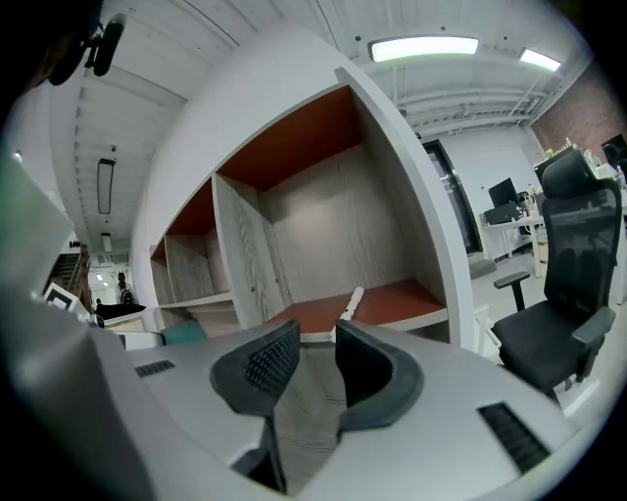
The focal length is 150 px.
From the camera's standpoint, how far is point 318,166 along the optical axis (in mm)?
278

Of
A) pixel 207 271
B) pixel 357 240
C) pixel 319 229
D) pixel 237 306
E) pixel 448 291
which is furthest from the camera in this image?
pixel 207 271

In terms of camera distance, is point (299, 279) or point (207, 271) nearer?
point (299, 279)

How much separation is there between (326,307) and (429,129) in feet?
11.585

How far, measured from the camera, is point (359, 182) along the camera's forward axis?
25.1cm

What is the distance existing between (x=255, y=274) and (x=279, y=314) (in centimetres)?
8.6

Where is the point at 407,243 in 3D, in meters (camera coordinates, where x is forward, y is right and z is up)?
(0.209, 0.137, 0.008)

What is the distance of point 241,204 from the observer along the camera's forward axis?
0.254 meters

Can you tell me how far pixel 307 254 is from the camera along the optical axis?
11.58 inches

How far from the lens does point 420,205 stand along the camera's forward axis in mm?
108

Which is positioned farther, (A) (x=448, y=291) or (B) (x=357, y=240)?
(B) (x=357, y=240)

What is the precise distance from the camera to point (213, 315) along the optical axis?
441mm

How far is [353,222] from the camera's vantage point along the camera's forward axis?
258 millimetres

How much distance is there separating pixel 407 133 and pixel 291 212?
0.920 feet

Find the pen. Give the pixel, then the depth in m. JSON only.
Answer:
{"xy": [353, 302], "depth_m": 0.186}

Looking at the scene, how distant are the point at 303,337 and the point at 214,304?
1.404 ft

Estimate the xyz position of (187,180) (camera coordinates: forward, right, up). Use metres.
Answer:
(0.514, -0.600, 0.314)

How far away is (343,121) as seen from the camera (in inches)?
7.29
